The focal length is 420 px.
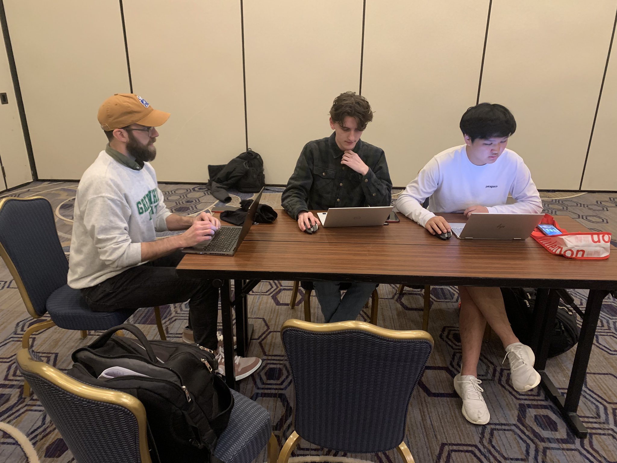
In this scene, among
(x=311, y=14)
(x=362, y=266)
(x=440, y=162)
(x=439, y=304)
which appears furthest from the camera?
(x=311, y=14)

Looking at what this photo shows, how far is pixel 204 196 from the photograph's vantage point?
449 centimetres

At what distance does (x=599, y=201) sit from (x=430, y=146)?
1872mm

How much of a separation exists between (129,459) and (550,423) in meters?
1.62

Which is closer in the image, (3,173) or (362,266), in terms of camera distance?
(362,266)

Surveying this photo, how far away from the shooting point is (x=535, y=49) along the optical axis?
423cm

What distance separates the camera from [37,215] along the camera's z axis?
1.75 metres

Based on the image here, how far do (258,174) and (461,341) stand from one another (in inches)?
126

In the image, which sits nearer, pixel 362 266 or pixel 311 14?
pixel 362 266

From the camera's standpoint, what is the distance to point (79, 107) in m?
4.62

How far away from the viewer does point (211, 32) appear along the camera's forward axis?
432cm

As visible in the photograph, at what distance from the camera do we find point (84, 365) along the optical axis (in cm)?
109

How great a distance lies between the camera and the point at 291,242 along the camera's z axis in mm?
1694

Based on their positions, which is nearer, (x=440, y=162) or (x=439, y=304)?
(x=440, y=162)

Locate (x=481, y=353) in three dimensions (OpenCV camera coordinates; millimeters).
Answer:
(886, 624, 2125)

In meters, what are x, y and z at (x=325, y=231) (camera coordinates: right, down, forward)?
(0.07, 0.00, 1.81)

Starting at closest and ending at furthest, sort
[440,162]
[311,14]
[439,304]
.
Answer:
[440,162], [439,304], [311,14]

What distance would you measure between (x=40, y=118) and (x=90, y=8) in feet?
4.40

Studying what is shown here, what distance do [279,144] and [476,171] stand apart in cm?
302

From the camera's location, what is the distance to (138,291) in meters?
1.71

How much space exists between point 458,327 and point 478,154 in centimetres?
96

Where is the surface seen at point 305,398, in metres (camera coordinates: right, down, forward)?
(-0.01, 0.46, 1.16)

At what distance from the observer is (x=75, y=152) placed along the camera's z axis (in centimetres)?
481
